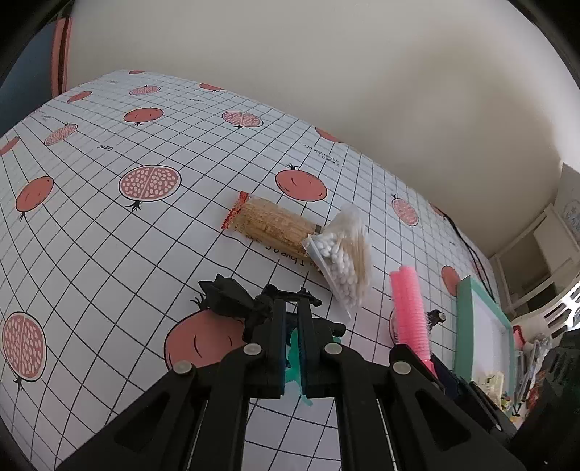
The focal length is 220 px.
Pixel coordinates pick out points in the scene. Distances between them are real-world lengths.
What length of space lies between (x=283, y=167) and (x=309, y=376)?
265 mm

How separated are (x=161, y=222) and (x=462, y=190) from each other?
639 millimetres

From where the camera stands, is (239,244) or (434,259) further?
(434,259)

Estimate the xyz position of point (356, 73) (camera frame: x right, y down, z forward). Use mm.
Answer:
(145, -379, 354)

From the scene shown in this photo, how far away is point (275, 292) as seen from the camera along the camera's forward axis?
152 mm

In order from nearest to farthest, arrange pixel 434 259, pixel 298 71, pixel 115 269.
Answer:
1. pixel 115 269
2. pixel 434 259
3. pixel 298 71

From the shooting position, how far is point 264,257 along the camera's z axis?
197 mm

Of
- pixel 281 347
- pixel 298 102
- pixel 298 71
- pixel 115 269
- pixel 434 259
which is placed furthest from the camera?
pixel 298 102

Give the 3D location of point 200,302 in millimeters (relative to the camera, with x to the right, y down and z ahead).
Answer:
(-66, 40, 155)

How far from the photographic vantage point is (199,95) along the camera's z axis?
346mm

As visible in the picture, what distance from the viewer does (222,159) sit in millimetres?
252

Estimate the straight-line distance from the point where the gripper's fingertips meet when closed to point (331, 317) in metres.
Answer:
0.073

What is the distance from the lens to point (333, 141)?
396 mm

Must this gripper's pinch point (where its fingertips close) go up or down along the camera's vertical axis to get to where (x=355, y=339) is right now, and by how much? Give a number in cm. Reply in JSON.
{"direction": "down", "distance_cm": 4.7}

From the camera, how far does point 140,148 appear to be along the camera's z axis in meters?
0.217

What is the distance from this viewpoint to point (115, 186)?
0.176m

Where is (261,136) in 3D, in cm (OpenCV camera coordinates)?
(-4.2, -17.6, 31.5)

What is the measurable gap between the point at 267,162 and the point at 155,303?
0.219 m

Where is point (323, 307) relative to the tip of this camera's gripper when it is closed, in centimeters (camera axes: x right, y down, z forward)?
(3.1, 1.6, 6.0)

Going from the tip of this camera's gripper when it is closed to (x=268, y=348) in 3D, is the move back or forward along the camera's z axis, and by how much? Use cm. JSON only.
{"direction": "back", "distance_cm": 5.0}

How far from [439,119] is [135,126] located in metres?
0.592

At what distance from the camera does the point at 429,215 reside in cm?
38.6

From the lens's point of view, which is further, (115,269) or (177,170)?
(177,170)

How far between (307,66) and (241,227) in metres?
0.437

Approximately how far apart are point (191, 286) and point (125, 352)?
7.5cm

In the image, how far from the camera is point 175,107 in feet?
0.973

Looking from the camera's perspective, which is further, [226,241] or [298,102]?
[298,102]
